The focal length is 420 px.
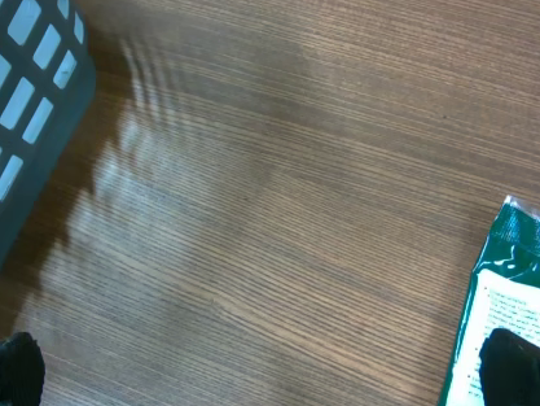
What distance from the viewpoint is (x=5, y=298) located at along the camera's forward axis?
267 mm

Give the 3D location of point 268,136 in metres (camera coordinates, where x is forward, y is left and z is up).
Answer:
(0.283, 0.001, 0.044)

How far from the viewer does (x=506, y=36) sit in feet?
0.953

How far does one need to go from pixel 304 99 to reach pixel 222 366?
0.591 feet

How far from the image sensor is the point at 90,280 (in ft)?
0.874

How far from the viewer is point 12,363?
0.262 feet

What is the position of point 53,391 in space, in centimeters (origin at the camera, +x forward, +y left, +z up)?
(25.1, 13.2, -11.4)

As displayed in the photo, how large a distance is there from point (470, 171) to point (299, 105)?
0.118m

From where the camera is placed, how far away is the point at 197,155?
0.283 m

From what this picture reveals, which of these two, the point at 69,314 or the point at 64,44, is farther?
the point at 69,314

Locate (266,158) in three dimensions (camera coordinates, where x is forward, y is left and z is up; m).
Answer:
(0.279, 0.003, 0.029)

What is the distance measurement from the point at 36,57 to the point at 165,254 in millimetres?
132

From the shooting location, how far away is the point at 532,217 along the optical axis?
0.254 meters

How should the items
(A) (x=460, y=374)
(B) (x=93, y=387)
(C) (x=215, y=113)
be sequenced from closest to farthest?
1. (A) (x=460, y=374)
2. (B) (x=93, y=387)
3. (C) (x=215, y=113)

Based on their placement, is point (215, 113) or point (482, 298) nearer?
point (482, 298)

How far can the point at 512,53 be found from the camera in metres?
0.287

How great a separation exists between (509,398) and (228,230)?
20.2cm

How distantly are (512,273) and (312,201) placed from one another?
0.123 meters

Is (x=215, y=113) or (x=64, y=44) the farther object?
(x=215, y=113)

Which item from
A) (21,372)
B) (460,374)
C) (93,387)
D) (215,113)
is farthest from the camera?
(215,113)

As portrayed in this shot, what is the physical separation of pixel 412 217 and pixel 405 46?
12.2 centimetres

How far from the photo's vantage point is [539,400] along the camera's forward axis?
0.074m

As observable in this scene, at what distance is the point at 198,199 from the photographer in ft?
0.903
